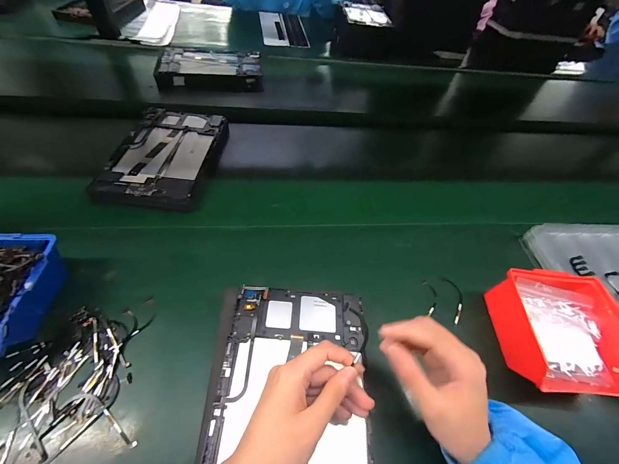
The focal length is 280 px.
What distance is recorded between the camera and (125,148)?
496 millimetres

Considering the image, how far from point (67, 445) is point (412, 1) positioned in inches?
46.73

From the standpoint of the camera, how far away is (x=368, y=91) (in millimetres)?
947

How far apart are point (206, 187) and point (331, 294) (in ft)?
0.90

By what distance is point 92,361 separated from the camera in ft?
0.99

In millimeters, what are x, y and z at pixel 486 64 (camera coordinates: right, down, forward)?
(667, -632, 1053)

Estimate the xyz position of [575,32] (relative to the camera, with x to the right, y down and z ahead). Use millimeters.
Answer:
(848, -635, 890)

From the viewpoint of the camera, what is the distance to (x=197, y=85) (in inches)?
27.47

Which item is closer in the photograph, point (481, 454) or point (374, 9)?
point (481, 454)

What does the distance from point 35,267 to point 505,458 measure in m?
0.47

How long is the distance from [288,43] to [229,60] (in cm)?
26.4

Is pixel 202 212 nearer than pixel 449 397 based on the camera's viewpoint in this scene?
No

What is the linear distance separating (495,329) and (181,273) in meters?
0.42

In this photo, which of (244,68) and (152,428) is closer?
(152,428)

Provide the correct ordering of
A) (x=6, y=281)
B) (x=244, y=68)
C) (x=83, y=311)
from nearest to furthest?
(x=6, y=281) → (x=83, y=311) → (x=244, y=68)

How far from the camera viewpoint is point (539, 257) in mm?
437

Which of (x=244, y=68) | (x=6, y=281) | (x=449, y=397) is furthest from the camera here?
(x=244, y=68)

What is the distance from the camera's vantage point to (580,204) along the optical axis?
26.73 inches

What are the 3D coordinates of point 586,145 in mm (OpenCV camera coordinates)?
(1216, -381, 1224)

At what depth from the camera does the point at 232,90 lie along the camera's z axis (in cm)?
73.7

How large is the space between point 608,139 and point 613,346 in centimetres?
130.1

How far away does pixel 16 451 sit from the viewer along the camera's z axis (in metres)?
0.25

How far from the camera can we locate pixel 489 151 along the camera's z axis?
1.16 metres
